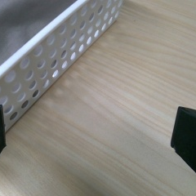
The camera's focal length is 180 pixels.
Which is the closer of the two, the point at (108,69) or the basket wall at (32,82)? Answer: the basket wall at (32,82)
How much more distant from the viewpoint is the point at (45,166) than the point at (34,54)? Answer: about 2.1 centimetres
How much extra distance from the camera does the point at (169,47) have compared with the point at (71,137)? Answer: about 6.4 centimetres
